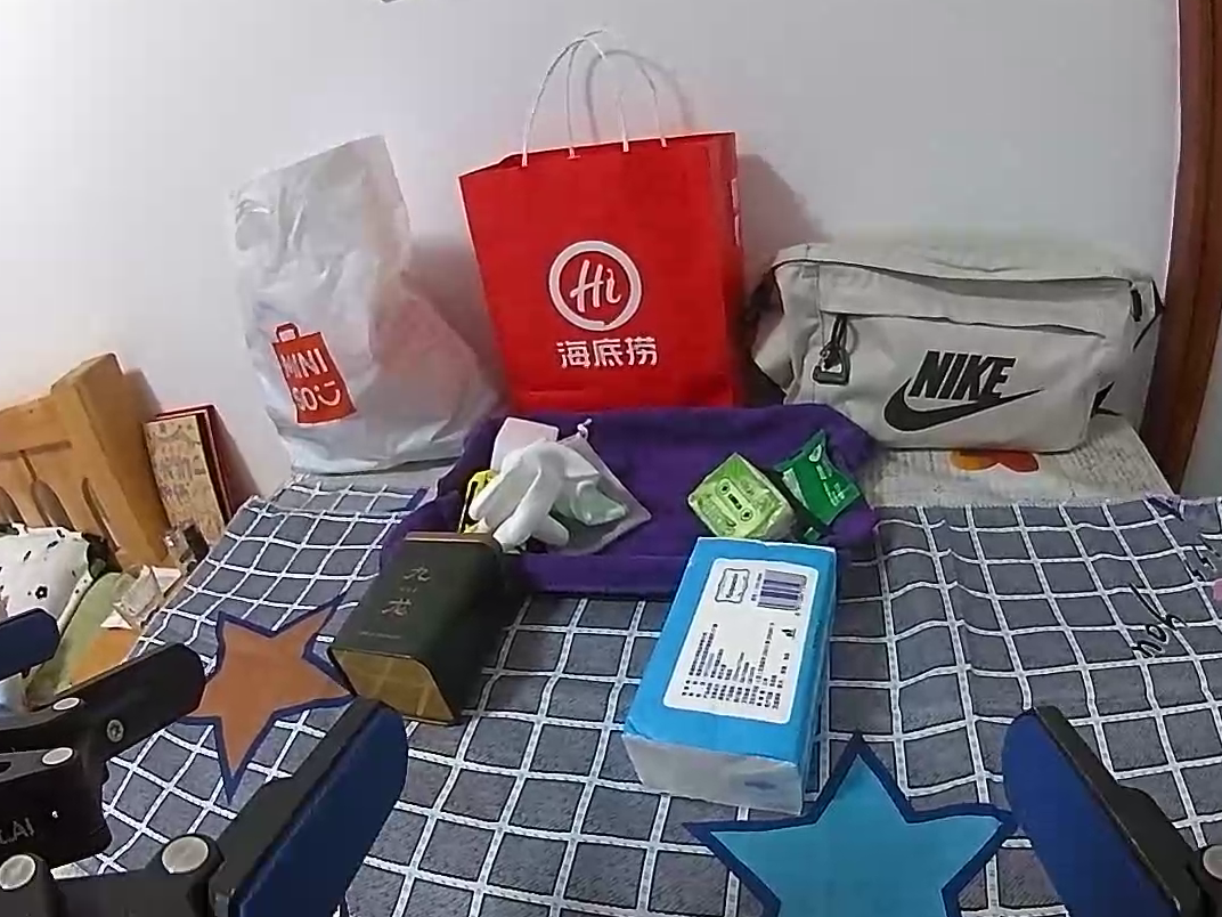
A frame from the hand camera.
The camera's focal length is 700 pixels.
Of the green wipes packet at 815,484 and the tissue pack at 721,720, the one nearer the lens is the tissue pack.
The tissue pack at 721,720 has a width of 9.3 cm.
